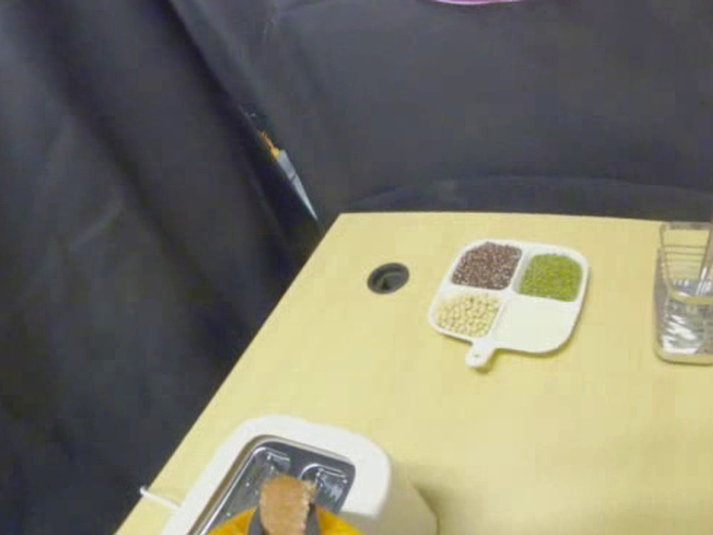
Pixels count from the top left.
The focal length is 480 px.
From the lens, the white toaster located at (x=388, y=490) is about 8 inches away.
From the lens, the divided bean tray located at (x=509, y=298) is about 19 inches away.
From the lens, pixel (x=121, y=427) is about 22 inches away.
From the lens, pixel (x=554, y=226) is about 23 inches away.
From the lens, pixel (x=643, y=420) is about 13 inches away.
